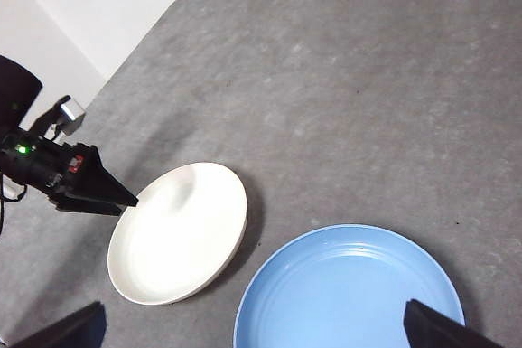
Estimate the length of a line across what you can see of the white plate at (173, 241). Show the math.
True span ≈ 19.7 cm
Edges: (120, 292), (236, 176)
Span in pixels = sqrt((236 - 120)^2 + (292 - 176)^2) = 164 px
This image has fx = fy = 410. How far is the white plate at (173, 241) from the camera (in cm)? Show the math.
Depth = focal length * true span / span in pixels = 410 * 19.7 / 164 = 49.2 cm
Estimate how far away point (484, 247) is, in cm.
36.1
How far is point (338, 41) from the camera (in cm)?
60.5
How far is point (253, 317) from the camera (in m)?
0.398
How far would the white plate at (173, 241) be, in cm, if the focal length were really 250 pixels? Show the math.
Depth = focal length * true span / span in pixels = 250 * 19.7 / 164 = 30.0 cm
